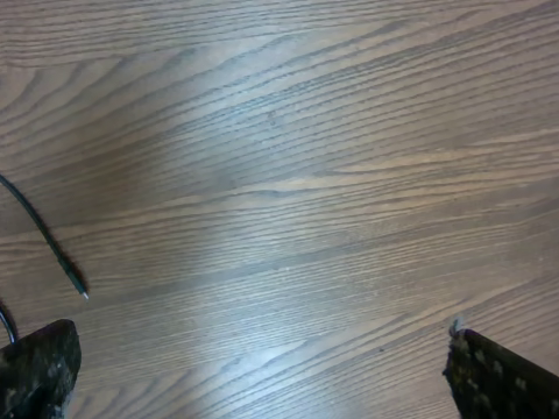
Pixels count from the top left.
pixel (162, 161) observed depth: 31.3 cm
pixel (419, 388) distance from lens: 42.5 cm
real distance pixel (162, 161) to pixel (504, 340): 42.2 cm
